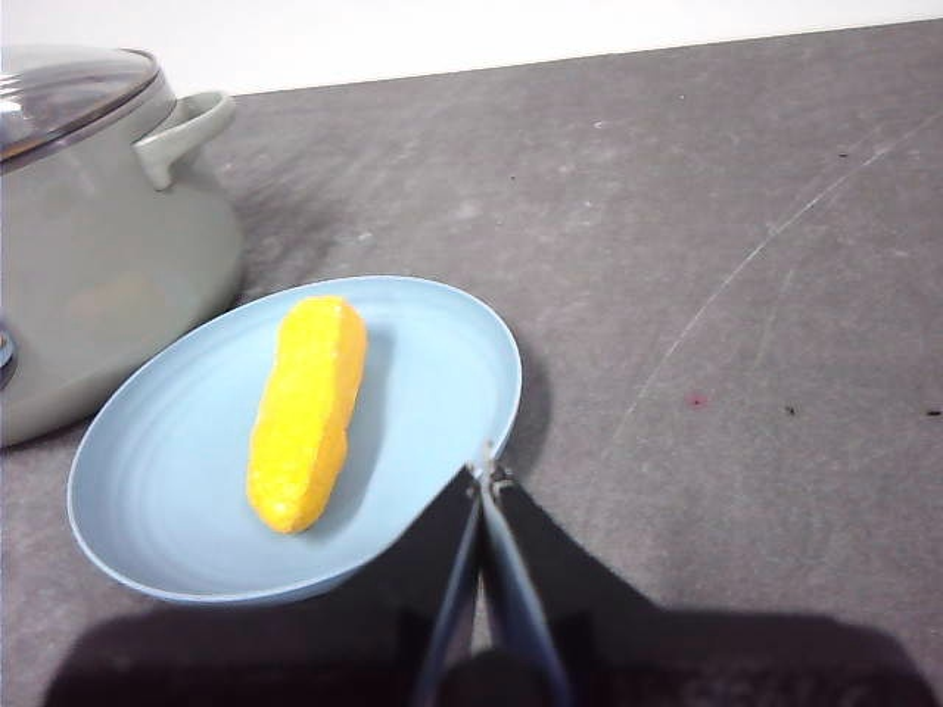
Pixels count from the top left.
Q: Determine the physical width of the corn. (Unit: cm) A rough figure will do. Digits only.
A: 4
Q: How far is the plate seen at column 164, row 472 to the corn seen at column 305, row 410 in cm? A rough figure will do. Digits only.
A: 8
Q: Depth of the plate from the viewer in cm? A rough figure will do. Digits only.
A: 30
